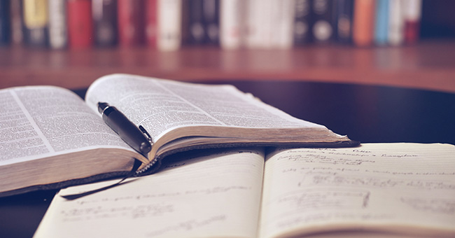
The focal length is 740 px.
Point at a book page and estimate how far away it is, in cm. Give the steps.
Pixel: (186, 106)
Opposite edges: (87, 91), (323, 127)
Span in the image = √((323 − 87)² + (127 − 91)²) = 239 px
Actual span ≈ 18.8 cm
Depth = focal length × actual span / span in the image = 740 × 18.8 / 239 = 58.2 cm
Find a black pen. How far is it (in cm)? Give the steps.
Pixel: (125, 128)
Opposite edges: (98, 103), (149, 151)
Span in the image = √((149 − 98)² + (151 − 103)²) = 70 px
Actual span ≈ 4.9 cm
Depth = focal length × actual span / span in the image = 740 × 4.9 / 70 = 51.8 cm
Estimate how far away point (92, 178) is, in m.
0.490
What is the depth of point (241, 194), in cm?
45.7
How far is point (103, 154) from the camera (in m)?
0.495
